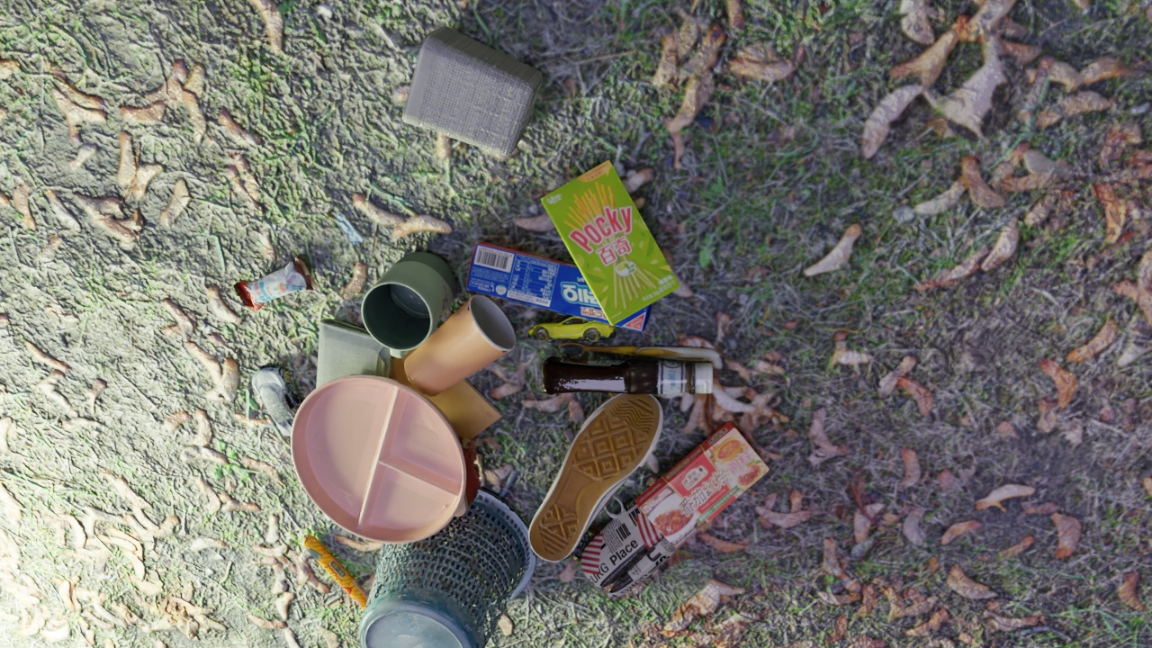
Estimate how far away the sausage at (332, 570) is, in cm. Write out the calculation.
Opposite edges: (304, 536), (367, 602)
True size ≈ 13.4 cm
Size in pixels = √((367 − 304)² + (602 − 536)²) = 91 px
Focal length ≈ 830 px
Distance = focal length × true size ÷ size in pixels = 830 × 13.4 ÷ 91 = 122.2 cm
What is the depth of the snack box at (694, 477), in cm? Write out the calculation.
Opposite edges: (653, 527), (750, 445)
True size ≈ 15.5 cm
Size in pixels = √((750 − 653)² + (527 − 445)²) = 127 px
Distance = focal length × true size ÷ size in pixels = 830 × 15.5 ÷ 127 = 101.3 cm
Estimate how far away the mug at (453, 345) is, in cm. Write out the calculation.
Opposite edges: (413, 388), (502, 310)
True size ≈ 14.0 cm
Size in pixels = √((502 − 413)² + (388 − 310)²) = 118 px
Distance = focal length × true size ÷ size in pixels = 830 × 14.0 ÷ 118 = 98.5 cm
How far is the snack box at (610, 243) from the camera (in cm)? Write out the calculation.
Opposite edges: (573, 179), (646, 308)
True size ≈ 15.7 cm
Size in pixels = √((646 − 573)² + (308 − 179)²) = 148 px
Distance = focal length × true size ÷ size in pixels = 830 × 15.7 ÷ 148 = 88.0 cm
